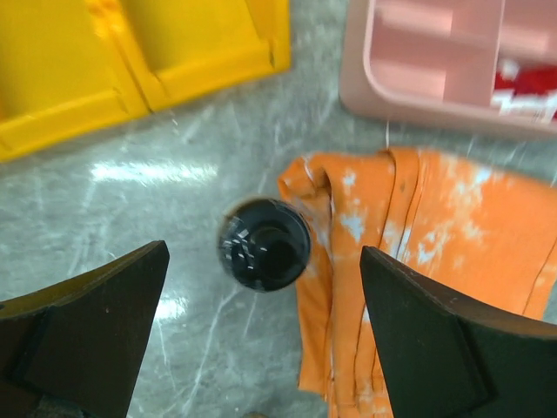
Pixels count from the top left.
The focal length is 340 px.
Is the pink tray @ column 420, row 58 at a distance of less than 600 mm from the tips of the gripper fingers? Answer: Yep.
how far till the fingertips are even with the orange cloth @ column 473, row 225
Measure in mm. Number only. Answer: 107
Is the orange cloth on the left or right of the gripper as seen in the photo? Answer: right
